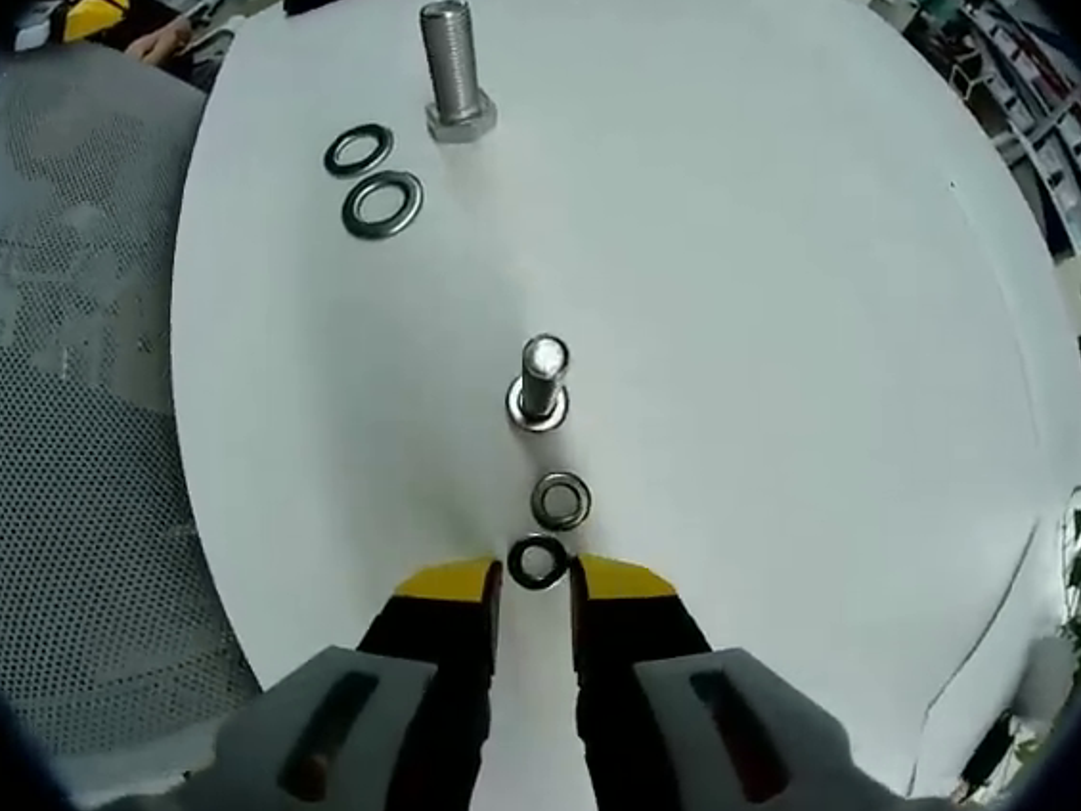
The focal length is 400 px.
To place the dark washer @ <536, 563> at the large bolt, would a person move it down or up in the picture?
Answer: Up.
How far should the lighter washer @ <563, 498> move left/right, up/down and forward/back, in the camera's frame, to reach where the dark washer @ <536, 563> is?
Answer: Left by 0.4 in, down by 0.9 in, back by 0.2 in.
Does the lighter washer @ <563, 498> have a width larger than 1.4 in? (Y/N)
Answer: N.
